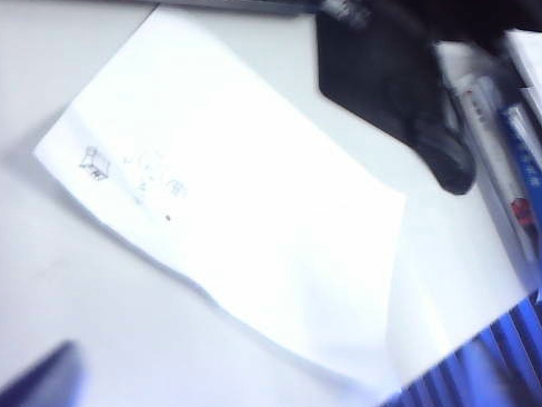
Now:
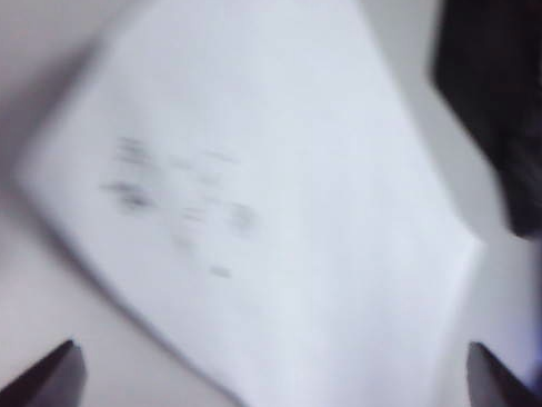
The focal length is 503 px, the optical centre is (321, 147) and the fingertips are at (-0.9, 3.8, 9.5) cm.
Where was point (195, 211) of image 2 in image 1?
[141, 184]
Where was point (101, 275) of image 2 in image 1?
[84, 207]
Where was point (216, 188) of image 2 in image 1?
[154, 171]
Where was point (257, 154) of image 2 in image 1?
[180, 151]
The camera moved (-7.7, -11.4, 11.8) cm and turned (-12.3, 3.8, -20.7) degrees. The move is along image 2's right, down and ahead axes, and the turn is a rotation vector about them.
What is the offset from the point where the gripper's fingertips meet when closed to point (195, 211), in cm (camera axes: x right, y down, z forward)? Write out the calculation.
Match in image 1: (141, 184)
Lens distortion: small
Without the rotation = (141, 184) rotated by (12.3, -3.8, 20.7) degrees = (117, 1)
Disparity in y = 1 - 211 = -210 px
Pixels from centre = 1 - 147 = -146 px
Depth = (focal length * move down - pixels from centre * move ahead) / disparity = (503 * (-11.4) - (-146) * 11.8) / (-210) = (-5734.2 - (-1722.8)) / (-210) = -4011.4 / (-210) = 19.1 cm
Right of the camera = (x - centre x) * depth / focal length = (195 - 321) * 19.1 / 503 = -4.8 cm
Down from the camera = (y - centre y) * depth / focal length = (211 - 147) * 19.1 / 503 = 2.4 cm
Offset = (right, down, depth) - fingertips = (-4.8, 2.4, 19.1) - (-0.9, 3.8, 9.5) = (-3.9, -1.4, 9.6) cm
If I closed now, would that point be between the fingertips? no
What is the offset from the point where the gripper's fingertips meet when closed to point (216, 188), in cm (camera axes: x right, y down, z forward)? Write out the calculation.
Match in image 1: (154, 171)
Lens distortion: small
Without the rotation = (154, 171) rotated by (12.3, -3.8, 20.7) degrees = (134, -7)
Disparity in y = -7 - 188 = -195 px
Pixels from centre = -7 - 147 = -154 px
Depth = (focal length * move down - pixels from centre * move ahead) / disparity = (503 * (-11.4) - (-154) * 11.8) / (-195) = (-5734.2 - (-1817.2)) / (-195) = -3917 / (-195) = 20.1 cm
Right of the camera = (x - centre x) * depth / focal length = (216 - 321) * 20.1 / 503 = -4.2 cm
Down from the camera = (y - centre y) * depth / focal length = (188 - 147) * 20.1 / 503 = 1.6 cm
Offset = (right, down, depth) - fingertips = (-4.2, 1.6, 20.1) - (-0.9, 3.8, 9.5) = (-3.3, -2.2, 10.6) cm
If I closed now, would that point be between the fingertips? no
